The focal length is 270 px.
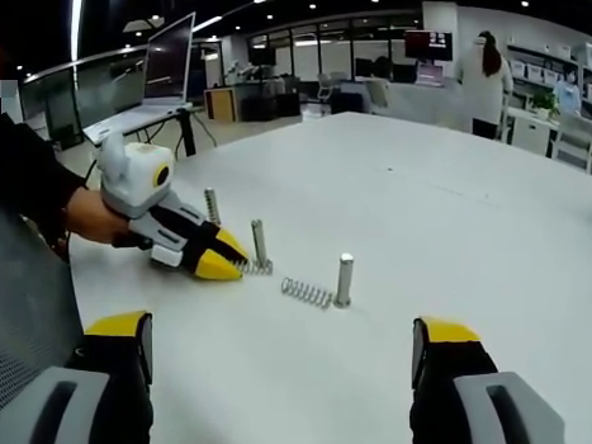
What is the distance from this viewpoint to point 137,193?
0.229m

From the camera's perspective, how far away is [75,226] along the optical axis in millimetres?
240

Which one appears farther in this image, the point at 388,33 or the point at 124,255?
the point at 388,33

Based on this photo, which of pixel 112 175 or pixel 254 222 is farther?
pixel 254 222

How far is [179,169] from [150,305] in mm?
445

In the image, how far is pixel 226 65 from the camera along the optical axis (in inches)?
212.13

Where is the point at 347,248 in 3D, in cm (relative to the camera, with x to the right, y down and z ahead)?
(6.4, 3.2, 32.7)

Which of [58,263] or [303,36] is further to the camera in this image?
[303,36]

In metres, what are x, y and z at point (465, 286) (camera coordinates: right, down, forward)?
(0.190, 0.074, 0.251)

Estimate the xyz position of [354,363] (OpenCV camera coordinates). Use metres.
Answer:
(0.049, 0.116, 0.195)

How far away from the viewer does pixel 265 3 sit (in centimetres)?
443.4

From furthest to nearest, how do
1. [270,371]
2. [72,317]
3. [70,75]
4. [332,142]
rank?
1. [70,75]
2. [332,142]
3. [72,317]
4. [270,371]

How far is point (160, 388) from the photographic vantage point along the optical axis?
16.9 cm

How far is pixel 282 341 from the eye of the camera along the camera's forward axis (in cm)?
21.8

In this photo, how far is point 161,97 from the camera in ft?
2.072

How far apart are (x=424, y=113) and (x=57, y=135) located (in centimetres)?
647.1

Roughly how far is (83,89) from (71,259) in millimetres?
6123

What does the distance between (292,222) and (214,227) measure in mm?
120

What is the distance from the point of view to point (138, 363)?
7.4 centimetres

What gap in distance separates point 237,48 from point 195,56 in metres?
1.025

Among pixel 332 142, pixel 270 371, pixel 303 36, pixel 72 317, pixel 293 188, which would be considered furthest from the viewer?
pixel 303 36

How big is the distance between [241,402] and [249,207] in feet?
1.012

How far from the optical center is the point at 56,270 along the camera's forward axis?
0.844 ft
